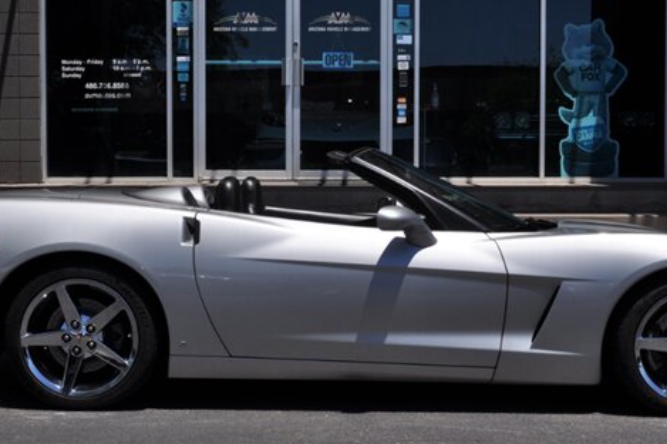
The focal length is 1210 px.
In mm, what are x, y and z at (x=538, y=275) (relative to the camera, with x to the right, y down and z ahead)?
(996, 260, 5865)

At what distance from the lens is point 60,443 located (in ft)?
18.0

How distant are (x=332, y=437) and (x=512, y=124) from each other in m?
7.15

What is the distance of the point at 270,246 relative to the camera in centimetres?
593

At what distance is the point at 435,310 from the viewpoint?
585 centimetres

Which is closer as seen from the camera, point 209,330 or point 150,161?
point 209,330

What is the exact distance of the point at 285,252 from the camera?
592 cm

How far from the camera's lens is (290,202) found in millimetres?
10868

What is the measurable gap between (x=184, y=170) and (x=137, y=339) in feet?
20.8

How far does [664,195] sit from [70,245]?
21.8ft

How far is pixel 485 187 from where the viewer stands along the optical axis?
37.3 feet

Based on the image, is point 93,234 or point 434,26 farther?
point 434,26

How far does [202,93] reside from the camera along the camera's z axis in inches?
473

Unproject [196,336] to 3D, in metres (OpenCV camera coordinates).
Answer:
(-0.67, 0.56, 5.92)

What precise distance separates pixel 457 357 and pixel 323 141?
6.36 m

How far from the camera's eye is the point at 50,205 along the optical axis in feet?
19.9

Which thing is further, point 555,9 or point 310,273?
point 555,9

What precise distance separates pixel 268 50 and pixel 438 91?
176 centimetres

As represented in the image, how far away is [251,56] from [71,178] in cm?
216

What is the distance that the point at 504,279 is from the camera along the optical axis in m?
5.85

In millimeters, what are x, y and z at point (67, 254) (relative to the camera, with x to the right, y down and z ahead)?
(-1318, 159, 6002)
